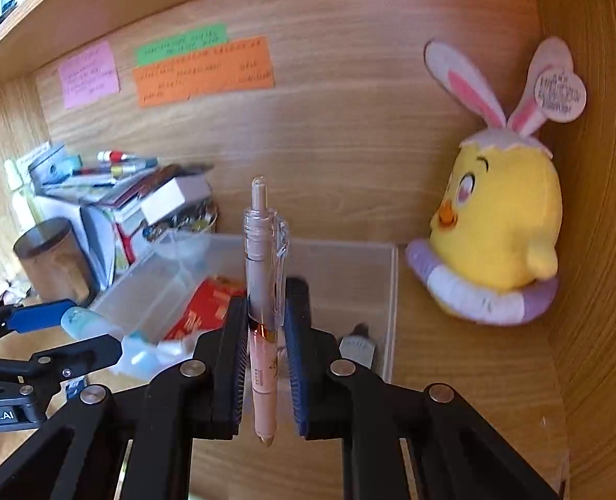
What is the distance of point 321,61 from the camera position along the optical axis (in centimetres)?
31.5

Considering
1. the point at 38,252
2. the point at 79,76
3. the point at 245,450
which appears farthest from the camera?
the point at 79,76

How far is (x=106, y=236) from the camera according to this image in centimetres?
37.9

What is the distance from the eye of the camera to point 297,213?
43.5 centimetres

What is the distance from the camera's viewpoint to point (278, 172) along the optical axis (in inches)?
16.08

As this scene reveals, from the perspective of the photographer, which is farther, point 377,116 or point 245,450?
point 377,116

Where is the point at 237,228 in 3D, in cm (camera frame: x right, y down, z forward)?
(-10.4, -3.1, 47.0)

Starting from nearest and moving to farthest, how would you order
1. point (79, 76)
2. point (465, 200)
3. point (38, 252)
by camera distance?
point (465, 200), point (38, 252), point (79, 76)

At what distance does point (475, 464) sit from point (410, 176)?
355 millimetres

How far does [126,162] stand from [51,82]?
0.821 feet

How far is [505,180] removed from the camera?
0.218 m

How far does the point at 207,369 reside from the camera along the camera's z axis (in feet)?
0.247

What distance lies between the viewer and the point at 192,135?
402mm

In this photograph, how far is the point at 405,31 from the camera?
0.897ft

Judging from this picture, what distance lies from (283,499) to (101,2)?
1.491 ft

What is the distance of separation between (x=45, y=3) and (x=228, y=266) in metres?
0.333

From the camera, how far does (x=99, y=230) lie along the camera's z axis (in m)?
0.367

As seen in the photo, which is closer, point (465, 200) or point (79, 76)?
point (465, 200)

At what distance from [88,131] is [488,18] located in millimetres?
611

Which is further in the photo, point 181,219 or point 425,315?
point 181,219

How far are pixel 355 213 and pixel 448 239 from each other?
16.8cm

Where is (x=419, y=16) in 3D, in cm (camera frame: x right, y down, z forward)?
(12.9, -23.9, 25.9)

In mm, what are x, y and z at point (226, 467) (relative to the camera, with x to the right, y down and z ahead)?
(-55, 171, 203)
